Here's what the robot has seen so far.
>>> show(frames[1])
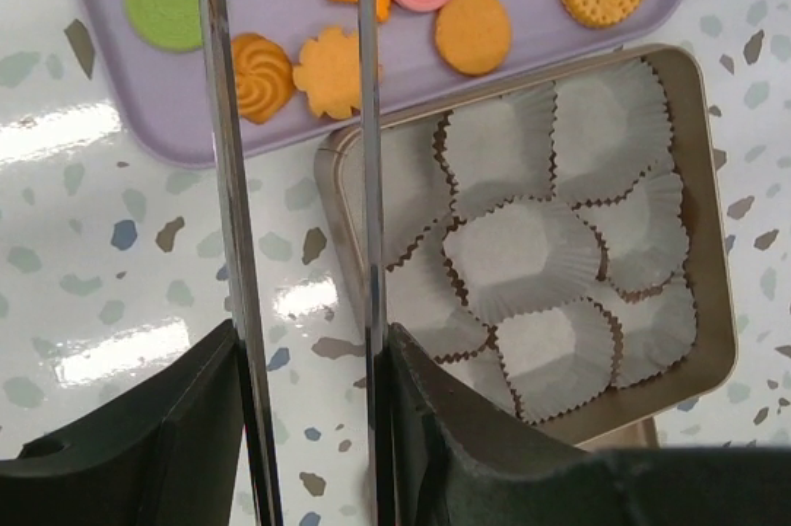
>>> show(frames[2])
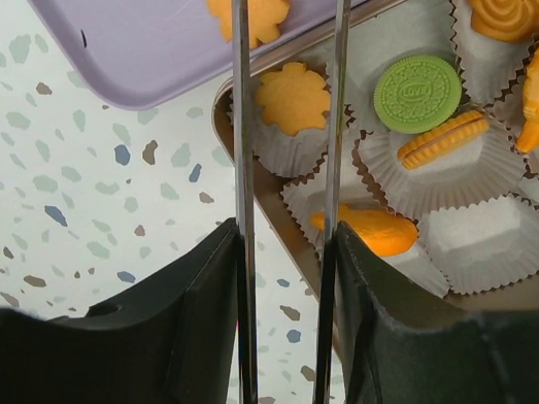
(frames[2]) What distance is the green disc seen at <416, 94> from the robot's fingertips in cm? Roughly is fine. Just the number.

10

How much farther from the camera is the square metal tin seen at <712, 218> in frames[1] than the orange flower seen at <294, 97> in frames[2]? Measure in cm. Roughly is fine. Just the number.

6

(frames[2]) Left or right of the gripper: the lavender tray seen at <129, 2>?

left

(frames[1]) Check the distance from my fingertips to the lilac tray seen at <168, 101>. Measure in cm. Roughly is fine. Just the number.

17

